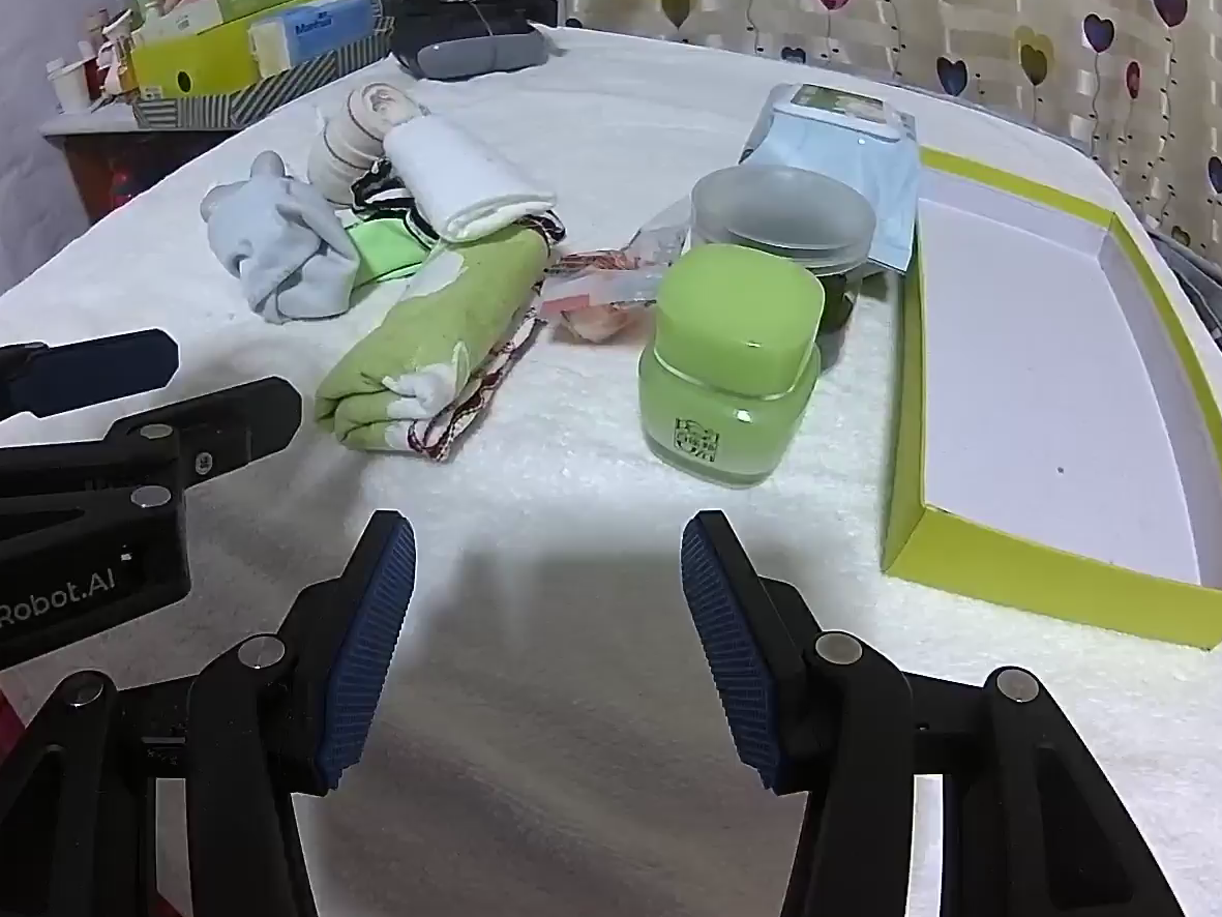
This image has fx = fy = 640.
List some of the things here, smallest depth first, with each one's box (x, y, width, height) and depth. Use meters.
green cosmetic jar: [638, 243, 188, 242], 0.166 m
clear plastic container: [691, 165, 184, 170], 0.206 m
green folded towel: [316, 225, 232, 231], 0.210 m
clear plastic snack bag: [539, 201, 150, 143], 0.213 m
white folded cloth: [383, 116, 173, 127], 0.242 m
light blue wipes package: [743, 84, 178, 189], 0.247 m
gray cloth: [201, 151, 158, 173], 0.256 m

